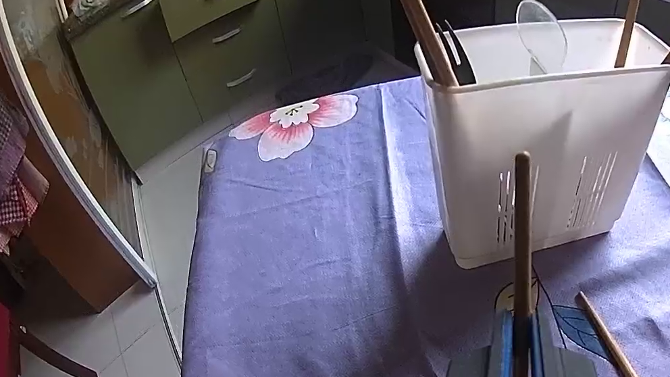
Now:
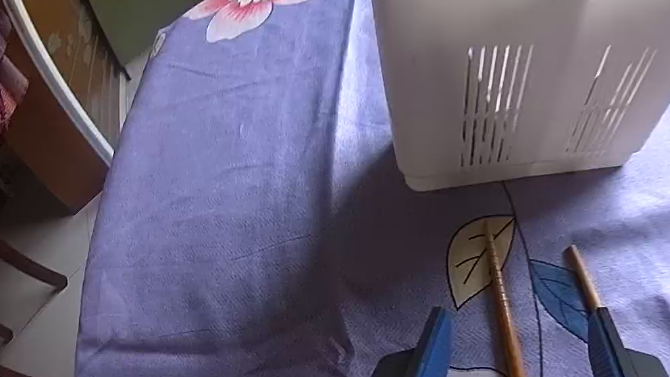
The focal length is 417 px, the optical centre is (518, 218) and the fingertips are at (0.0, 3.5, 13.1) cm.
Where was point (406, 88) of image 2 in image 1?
[462, 203]
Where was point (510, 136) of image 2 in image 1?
[528, 223]
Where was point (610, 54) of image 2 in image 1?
[587, 160]
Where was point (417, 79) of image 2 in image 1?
[469, 197]
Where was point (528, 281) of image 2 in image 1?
[553, 320]
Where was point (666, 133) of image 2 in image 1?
[640, 200]
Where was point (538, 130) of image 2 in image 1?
[547, 216]
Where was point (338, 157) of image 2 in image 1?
[403, 250]
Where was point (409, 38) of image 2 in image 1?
[466, 174]
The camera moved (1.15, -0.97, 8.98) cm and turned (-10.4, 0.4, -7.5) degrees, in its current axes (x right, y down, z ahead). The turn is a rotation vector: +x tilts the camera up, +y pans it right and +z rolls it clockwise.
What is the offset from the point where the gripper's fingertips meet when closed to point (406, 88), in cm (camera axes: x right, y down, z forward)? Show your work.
In image 1: (462, 203)
Lens distortion: too large to triangulate
Estimated depth ≈ 14.5 cm
Right of the camera ≈ -4.1 cm
Down from the camera ≈ -4.8 cm
Offset = (right, down, depth) - fingertips = (-4.1, -4.8, 14.5) - (0.0, 3.5, 13.1) = (-4.1, -8.3, 1.4) cm
Would closing now pinch that exact spot? no
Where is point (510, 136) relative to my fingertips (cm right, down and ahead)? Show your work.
In image 1: (528, 223)
Lens distortion: too large to triangulate
Estimated depth ≈ 18.6 cm
Right of the camera = (x - centre x) · depth / focal length = (510 - 518) · 18.6 / 417 = -0.4 cm
Down from the camera = (y - centre y) · depth / focal length = (136 - 218) · 18.6 / 417 = -3.7 cm
Offset = (right, down, depth) - fingertips = (-0.4, -3.7, 18.6) - (0.0, 3.5, 13.1) = (-0.4, -7.2, 5.5) cm
Would closing now pinch that exact spot? no
